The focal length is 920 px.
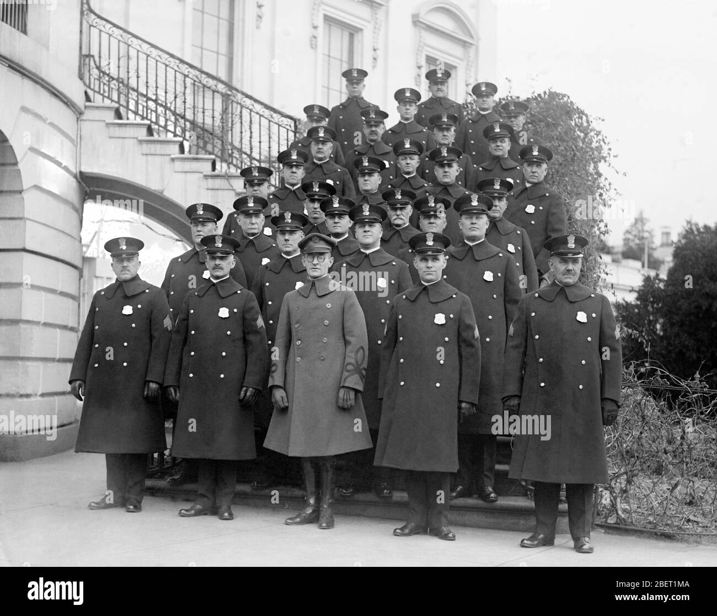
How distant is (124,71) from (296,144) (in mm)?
4178

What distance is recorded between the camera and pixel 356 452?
295 inches

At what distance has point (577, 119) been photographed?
1145 cm

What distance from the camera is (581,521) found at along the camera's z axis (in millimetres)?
6133

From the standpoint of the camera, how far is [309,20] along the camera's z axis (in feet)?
57.3

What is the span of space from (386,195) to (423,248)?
1560mm

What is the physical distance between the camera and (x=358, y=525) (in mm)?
6844

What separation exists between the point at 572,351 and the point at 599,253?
629cm

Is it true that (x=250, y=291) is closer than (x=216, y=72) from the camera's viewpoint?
Yes

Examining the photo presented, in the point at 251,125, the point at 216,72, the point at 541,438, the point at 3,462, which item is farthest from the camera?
the point at 216,72

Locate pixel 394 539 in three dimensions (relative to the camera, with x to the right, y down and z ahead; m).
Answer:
(0.25, 1.58, 6.30)

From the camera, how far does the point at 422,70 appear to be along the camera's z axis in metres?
19.1

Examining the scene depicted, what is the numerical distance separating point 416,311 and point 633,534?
2.33m

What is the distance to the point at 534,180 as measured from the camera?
28.0ft

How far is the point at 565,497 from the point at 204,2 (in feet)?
39.0

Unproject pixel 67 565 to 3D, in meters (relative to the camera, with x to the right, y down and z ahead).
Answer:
(-1.68, 1.48, 5.32)

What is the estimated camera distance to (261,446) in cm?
791

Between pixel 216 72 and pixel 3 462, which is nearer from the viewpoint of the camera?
pixel 3 462

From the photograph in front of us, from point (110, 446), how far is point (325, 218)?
2.59 metres

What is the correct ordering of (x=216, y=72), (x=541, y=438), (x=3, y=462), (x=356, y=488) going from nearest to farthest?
(x=541, y=438) → (x=356, y=488) → (x=3, y=462) → (x=216, y=72)

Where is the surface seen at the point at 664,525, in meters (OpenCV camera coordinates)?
(2.33, 1.65, 7.01)

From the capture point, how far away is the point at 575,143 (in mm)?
11242

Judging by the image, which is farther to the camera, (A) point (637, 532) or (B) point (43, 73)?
(B) point (43, 73)
